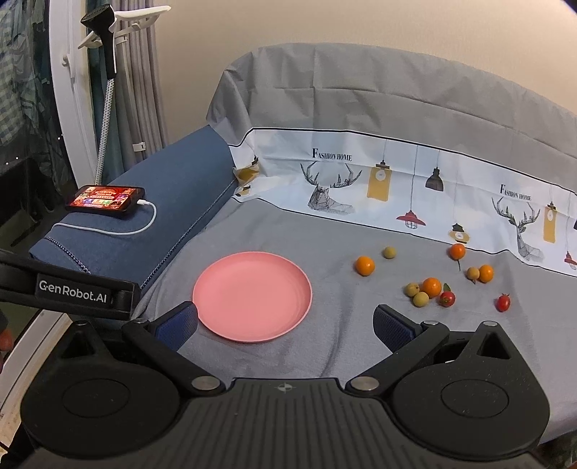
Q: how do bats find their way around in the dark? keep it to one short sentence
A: most bats use echolocation, making calls and listening for the echoes.
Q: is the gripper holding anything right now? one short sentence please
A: no, the gripper isn't holding anything.
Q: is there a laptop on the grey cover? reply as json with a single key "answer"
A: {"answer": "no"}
Q: What's the camera depth reading for the lit phone at <104, 200> in mm? No need to be exact.
A: 397
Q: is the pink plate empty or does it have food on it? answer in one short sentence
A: the pink plate is empty.
